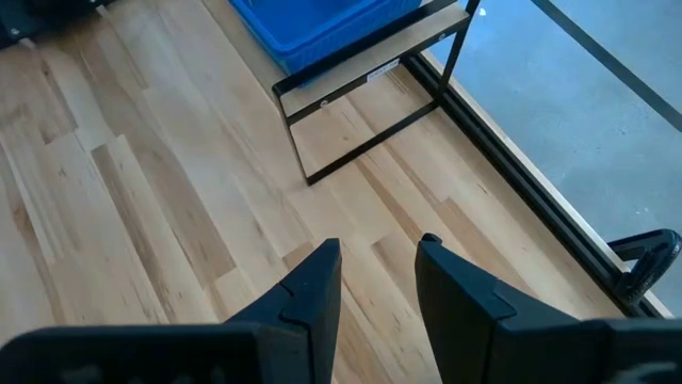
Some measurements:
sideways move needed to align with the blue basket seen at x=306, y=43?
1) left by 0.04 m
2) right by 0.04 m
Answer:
1
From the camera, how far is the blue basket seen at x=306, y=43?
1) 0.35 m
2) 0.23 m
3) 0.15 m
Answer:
2
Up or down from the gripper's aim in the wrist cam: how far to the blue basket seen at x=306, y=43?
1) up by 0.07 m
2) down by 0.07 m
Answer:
1
